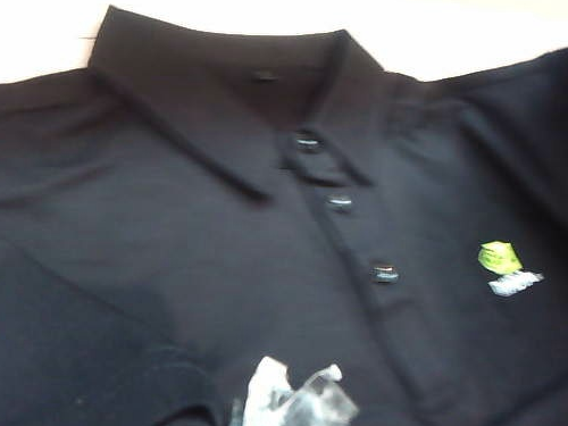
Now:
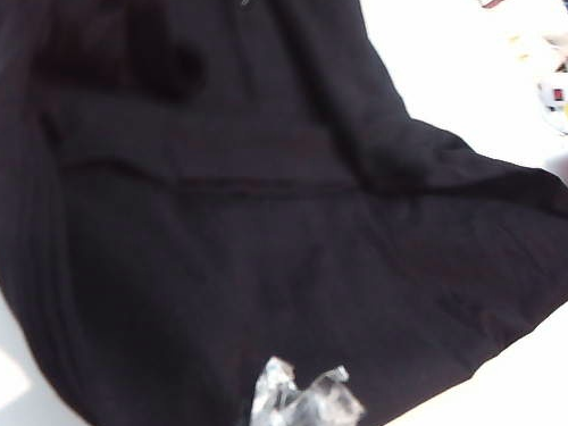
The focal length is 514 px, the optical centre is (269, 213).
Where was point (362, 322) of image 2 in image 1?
out of view
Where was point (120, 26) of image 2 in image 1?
out of view
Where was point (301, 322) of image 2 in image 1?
out of view
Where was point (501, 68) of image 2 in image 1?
out of view
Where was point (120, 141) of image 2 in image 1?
out of view
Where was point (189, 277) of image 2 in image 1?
out of view
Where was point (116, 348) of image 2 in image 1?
out of view
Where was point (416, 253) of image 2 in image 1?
out of view
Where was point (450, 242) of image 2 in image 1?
out of view
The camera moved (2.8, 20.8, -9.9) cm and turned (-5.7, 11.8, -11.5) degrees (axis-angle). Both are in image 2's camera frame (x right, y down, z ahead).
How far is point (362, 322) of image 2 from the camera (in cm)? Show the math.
In image 1: out of view, so can't triangulate
Depth by eye: about 30.8 cm
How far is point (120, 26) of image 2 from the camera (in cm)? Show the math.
In image 1: out of view, so can't triangulate
Depth by eye: about 27.5 cm
